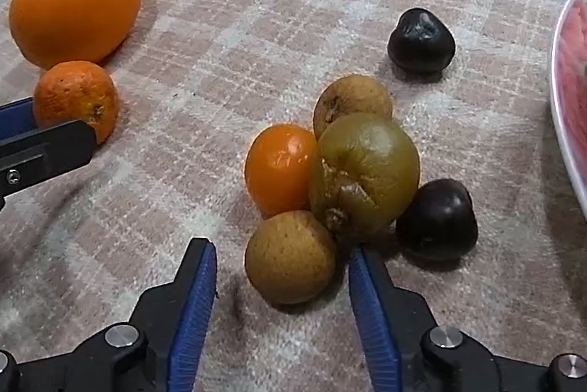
**is the brown fruit at (291, 257) over 1.6 centimeters wide
1: No 2: Yes**
2

**What's the distance from my viewpoint to the brown fruit at (291, 257)?
1: 5.1 centimeters 2: 11.3 centimeters 3: 24.8 centimeters**
2

